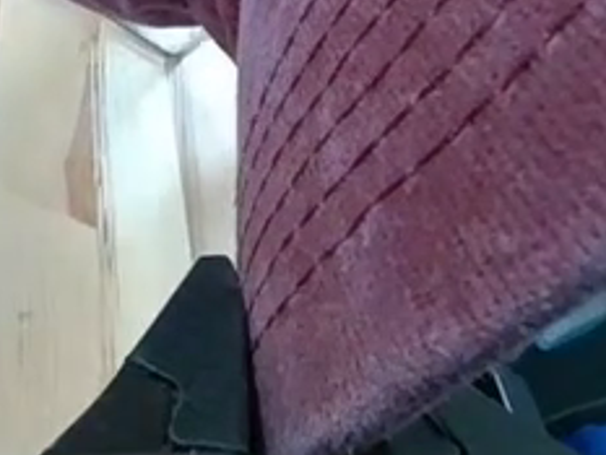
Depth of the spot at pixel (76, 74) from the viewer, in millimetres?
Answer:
328 millimetres.
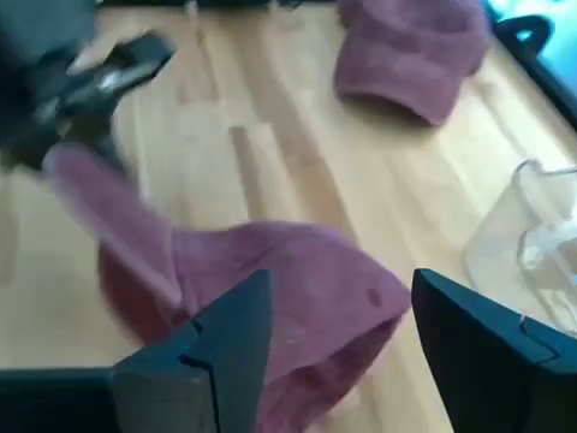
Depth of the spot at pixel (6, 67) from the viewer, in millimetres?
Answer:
205 millimetres.
